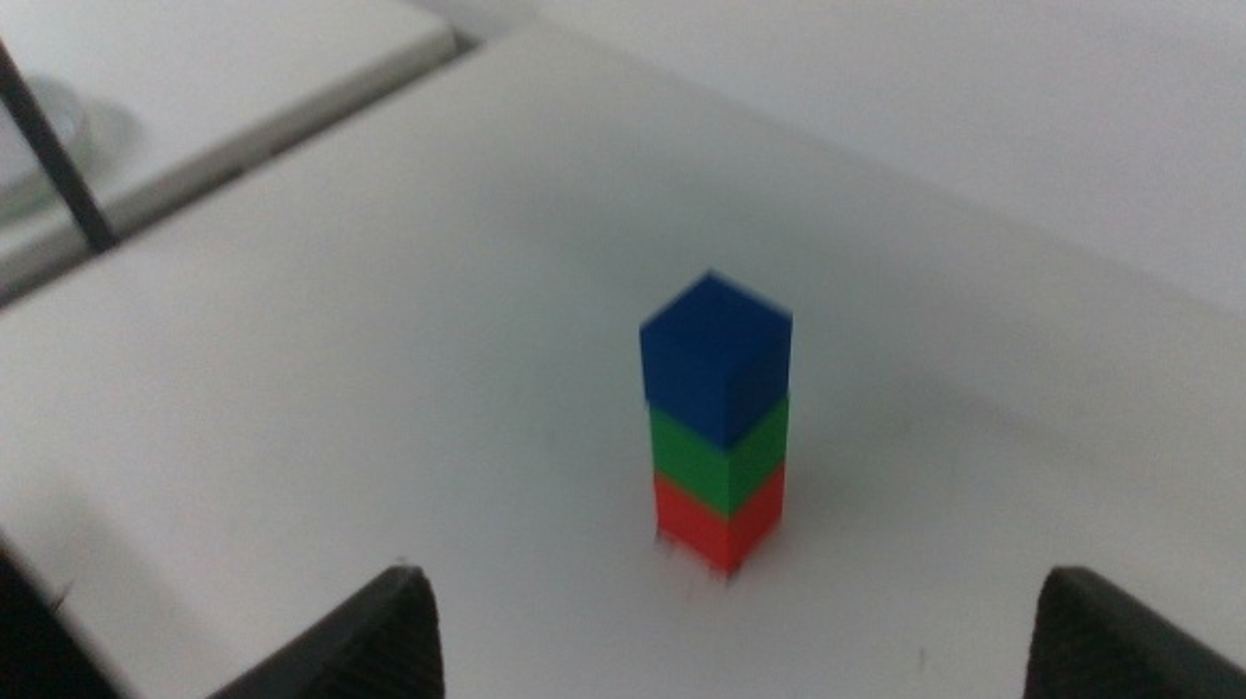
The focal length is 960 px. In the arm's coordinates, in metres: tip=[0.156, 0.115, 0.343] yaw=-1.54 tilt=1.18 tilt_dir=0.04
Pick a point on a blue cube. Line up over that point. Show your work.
Blue cube: at (719, 334)
Spot straight below the gripper: below the image
Error right in the image ~ 0.008 m
Error up in the image ~ 0.262 m
Image right, in the arm's axes = (cos(yaw), sin(yaw)) = (cos(-1.54), sin(-1.54)) = (0.031, -1.000)
Image up, in the arm's axes = (-sin(yaw), cos(yaw)) = (1.000, 0.031)
Move = error right * image right + error up * image up = 0.008 * (0.031, -1.000) + 0.262 * (1.000, 0.031) = (0.262, 0.000) m
New position = tip + move = (0.156, 0.115) + (0.262, 0.000) = (0.418, 0.115) m
Length of the move = sqrt(0.262**2 + 0.000**2) = 0.262 m
Lined up already (within 0.02 m)? 0.262 >= 0.02, so no
